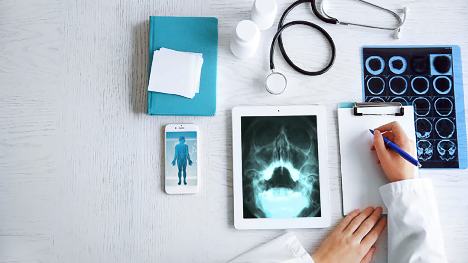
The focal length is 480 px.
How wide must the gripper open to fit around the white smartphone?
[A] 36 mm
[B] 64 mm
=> B
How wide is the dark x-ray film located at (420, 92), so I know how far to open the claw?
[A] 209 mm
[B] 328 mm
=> A
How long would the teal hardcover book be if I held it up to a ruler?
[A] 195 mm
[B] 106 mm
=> A
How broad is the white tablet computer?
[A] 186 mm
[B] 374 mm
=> A
